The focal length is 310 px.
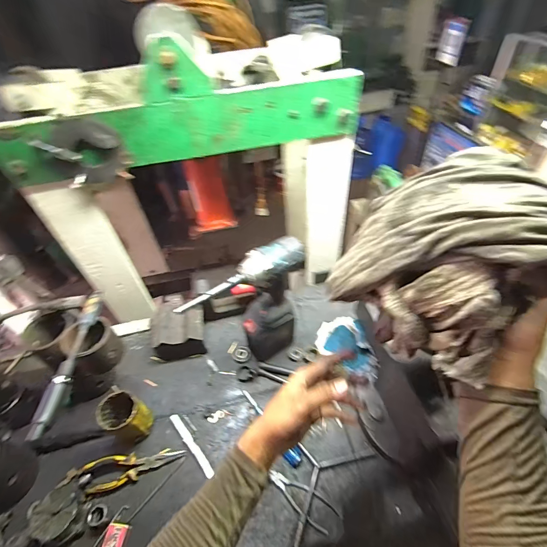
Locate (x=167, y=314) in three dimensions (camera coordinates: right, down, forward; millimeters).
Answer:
(-276, 107, 816)

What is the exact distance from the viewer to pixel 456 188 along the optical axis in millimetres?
301

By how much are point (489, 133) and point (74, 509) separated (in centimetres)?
197.0

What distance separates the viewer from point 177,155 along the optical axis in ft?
2.317

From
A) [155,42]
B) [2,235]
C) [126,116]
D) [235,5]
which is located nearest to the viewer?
[155,42]

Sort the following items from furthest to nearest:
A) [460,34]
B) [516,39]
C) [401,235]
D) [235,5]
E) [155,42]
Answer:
[460,34] > [516,39] > [235,5] > [155,42] > [401,235]

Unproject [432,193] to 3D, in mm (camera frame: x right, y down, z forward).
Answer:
(158, -80, 314)

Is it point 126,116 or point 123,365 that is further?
point 123,365

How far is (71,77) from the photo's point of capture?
2.369 feet

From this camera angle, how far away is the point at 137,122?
632mm

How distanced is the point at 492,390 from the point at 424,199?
0.194 m

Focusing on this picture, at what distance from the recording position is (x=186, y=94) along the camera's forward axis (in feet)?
2.046

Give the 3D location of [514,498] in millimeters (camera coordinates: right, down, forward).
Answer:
(208, 194, 272)

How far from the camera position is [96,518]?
59.5 cm

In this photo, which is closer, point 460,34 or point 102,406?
point 102,406

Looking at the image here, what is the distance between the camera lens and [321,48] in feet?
2.410

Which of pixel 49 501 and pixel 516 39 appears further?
pixel 516 39

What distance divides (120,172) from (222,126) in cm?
24.7

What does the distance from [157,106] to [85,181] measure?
0.237m

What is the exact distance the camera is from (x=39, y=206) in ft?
2.418

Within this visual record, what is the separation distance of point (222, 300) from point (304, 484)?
0.470m

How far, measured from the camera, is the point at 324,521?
1.891 ft

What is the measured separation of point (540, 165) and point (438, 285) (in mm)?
518
